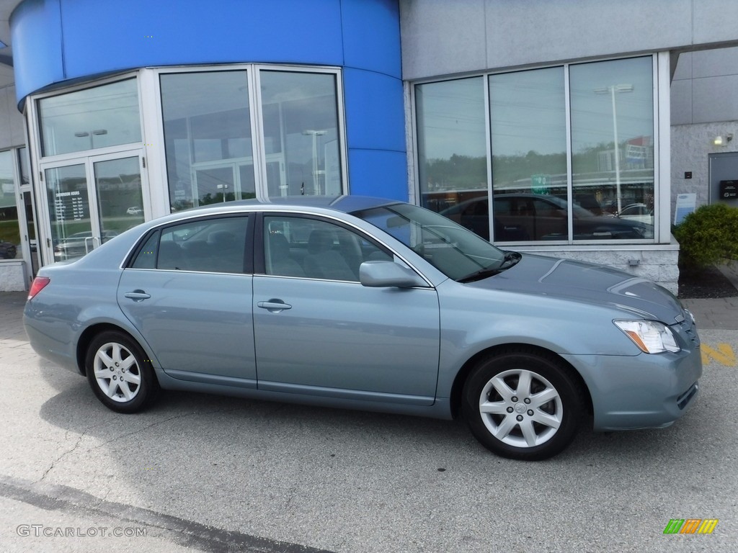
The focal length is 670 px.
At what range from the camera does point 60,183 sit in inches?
384

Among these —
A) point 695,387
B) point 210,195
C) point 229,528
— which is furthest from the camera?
point 210,195

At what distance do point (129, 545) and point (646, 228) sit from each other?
7.73 metres

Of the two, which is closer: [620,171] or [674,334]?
[674,334]

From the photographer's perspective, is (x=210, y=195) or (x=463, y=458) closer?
(x=463, y=458)

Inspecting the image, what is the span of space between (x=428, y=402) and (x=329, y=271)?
41.5 inches

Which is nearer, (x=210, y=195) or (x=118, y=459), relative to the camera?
(x=118, y=459)

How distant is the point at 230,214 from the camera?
481 cm

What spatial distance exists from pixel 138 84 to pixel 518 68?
515cm

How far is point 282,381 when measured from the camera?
4461 mm

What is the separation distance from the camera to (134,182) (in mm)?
9016

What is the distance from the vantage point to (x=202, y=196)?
29.3ft

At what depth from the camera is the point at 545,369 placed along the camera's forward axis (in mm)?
3777

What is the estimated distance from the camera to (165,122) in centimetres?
874

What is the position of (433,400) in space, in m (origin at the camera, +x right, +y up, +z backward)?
(0.39, -0.75, -4.06)

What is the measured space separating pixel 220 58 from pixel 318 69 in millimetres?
1292

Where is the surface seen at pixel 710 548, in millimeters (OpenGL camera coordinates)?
(1506, -1201, -2969)

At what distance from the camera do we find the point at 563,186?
9391mm

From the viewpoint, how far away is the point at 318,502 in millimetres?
3582

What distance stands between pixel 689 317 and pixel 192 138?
6670 mm

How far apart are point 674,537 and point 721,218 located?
742cm

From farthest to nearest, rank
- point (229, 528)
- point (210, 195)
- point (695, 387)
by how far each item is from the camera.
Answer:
point (210, 195), point (695, 387), point (229, 528)

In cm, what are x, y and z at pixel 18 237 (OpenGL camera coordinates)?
(-714, 79, -1370)
